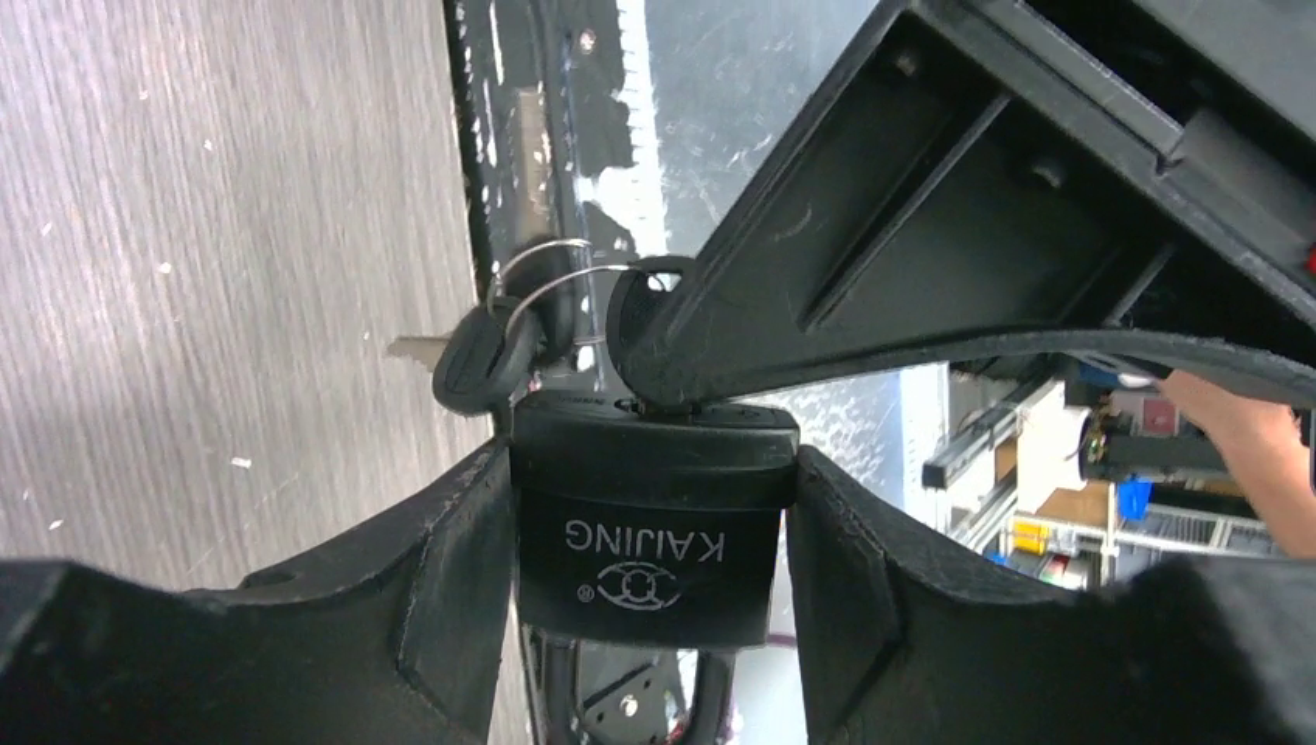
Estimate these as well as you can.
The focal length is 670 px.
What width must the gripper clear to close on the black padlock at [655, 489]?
Around 50 mm
